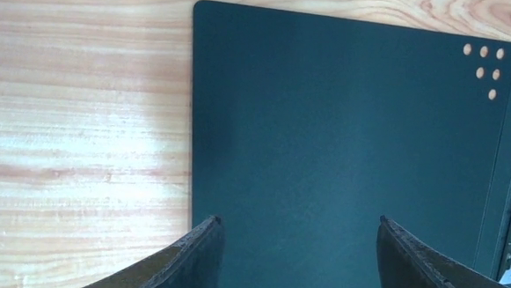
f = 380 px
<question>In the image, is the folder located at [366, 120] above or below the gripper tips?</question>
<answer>Above.</answer>
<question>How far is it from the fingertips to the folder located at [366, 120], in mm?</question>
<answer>Roughly 136 mm.</answer>
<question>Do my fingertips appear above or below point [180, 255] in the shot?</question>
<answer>Above.</answer>
